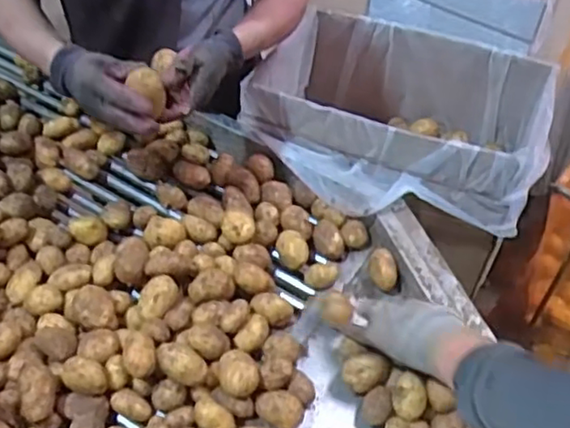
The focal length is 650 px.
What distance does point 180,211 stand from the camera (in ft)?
3.067

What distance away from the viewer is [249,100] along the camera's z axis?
38.35 inches

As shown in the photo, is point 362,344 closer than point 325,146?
Yes

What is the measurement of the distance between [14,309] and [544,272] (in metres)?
0.977

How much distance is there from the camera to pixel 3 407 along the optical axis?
66.9cm

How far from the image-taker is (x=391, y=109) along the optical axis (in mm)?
1204

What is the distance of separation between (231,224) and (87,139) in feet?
1.042

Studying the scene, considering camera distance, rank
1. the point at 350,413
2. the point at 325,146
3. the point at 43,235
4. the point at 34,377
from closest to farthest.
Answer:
the point at 34,377 → the point at 350,413 → the point at 43,235 → the point at 325,146

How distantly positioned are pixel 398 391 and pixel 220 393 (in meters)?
0.200

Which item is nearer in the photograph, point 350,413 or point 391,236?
point 350,413

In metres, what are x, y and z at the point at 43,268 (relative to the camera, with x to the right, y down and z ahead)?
(-0.307, 0.070, 0.817)

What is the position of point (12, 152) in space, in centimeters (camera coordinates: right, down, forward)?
(-39.4, -8.8, 93.6)

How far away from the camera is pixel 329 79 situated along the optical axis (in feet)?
3.921

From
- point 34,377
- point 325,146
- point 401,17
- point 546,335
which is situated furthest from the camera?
point 401,17

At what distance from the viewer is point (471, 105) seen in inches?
44.88

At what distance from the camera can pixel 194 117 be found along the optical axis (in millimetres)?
1045

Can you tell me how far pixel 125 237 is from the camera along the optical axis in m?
0.872

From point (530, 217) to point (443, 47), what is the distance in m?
0.670

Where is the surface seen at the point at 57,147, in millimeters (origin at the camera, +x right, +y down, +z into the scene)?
(-345, -101, 983)

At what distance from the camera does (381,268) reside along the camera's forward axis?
0.843 metres

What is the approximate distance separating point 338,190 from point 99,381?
16.15 inches

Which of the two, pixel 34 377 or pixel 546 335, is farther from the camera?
pixel 546 335

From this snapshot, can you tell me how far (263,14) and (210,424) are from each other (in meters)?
0.552
